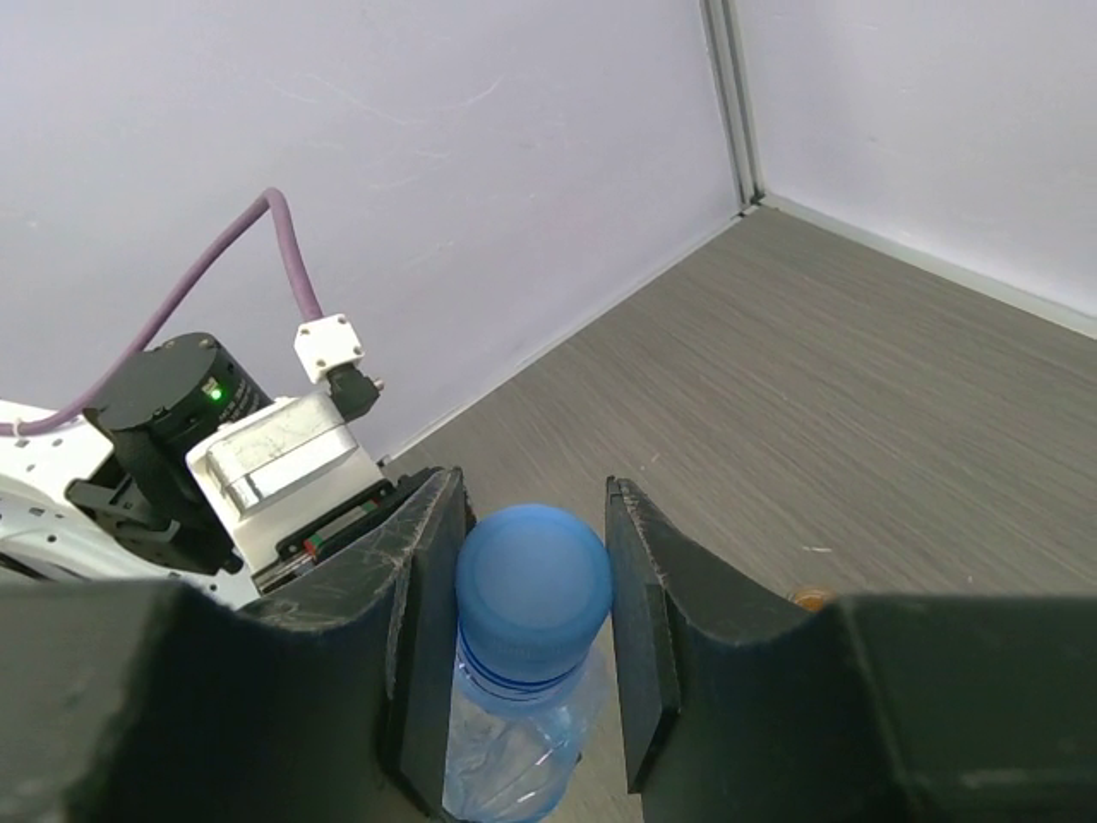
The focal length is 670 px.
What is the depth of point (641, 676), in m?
0.097
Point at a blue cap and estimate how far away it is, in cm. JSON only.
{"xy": [535, 578], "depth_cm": 12.4}
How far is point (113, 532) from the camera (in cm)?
34.6
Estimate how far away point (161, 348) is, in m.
0.292
